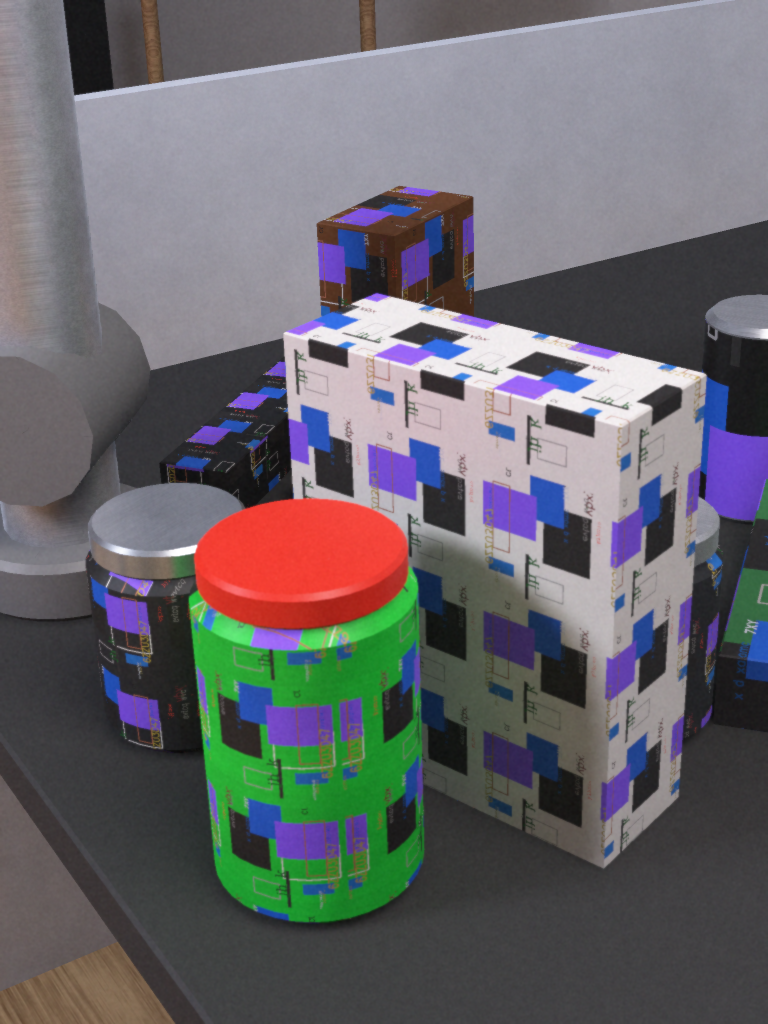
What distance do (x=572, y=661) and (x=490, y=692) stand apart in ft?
0.17

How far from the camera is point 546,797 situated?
0.66m

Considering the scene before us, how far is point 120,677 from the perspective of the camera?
2.380ft

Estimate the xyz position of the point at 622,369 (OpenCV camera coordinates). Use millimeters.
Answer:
(93, -55, 614)

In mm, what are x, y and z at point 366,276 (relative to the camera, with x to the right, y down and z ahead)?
(-10, -141, 946)

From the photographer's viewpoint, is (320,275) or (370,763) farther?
(320,275)

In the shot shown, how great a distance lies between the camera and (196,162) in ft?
4.13

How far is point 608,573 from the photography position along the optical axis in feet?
1.96

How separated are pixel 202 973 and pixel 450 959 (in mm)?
96

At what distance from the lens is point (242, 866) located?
0.63m

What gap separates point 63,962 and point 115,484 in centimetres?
78.1

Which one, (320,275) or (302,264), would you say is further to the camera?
(302,264)

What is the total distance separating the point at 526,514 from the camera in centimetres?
61.2

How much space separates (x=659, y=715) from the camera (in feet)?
2.17

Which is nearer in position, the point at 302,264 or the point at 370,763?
the point at 370,763

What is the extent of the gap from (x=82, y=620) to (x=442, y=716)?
0.831 feet

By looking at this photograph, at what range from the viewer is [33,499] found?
0.83m
